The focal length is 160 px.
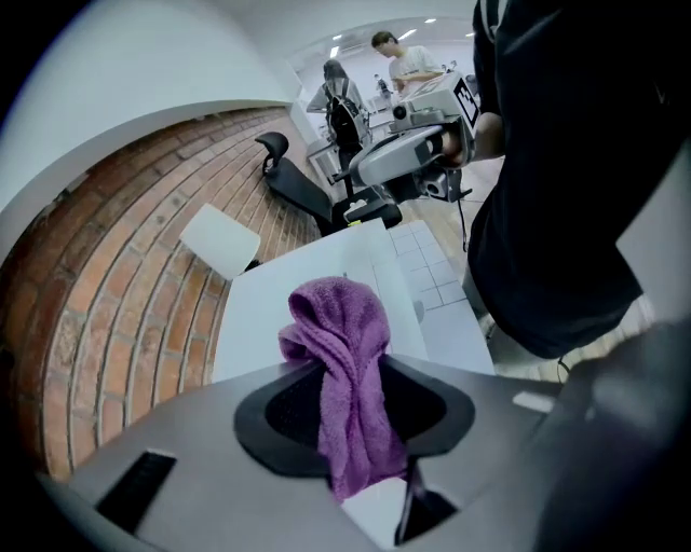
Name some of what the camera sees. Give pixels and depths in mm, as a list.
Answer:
- purple cloth (337, 318): 96 mm

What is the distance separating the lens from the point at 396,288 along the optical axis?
0.493ft

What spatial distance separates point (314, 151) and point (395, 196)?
2197 millimetres

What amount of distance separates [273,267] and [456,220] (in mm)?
1641

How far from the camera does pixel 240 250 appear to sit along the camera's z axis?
366mm

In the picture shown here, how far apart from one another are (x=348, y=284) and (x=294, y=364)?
0.186 ft

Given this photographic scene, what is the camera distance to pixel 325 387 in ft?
0.263

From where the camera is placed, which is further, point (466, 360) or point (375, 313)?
point (466, 360)

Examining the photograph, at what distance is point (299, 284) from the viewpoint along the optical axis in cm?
20.1

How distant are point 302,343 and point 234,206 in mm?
718

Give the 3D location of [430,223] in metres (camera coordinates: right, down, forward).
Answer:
(0.774, -0.491, 1.416)

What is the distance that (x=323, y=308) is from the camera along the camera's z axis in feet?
0.308

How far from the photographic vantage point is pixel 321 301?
0.094 metres

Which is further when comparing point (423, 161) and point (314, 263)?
point (314, 263)

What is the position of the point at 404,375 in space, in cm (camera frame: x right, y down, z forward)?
(2.7, 4.8, 6.9)

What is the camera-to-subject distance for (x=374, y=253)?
18.1 cm

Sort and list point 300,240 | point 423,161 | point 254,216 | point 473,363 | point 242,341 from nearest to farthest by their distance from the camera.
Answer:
point 423,161
point 242,341
point 473,363
point 254,216
point 300,240

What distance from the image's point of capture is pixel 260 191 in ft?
2.479
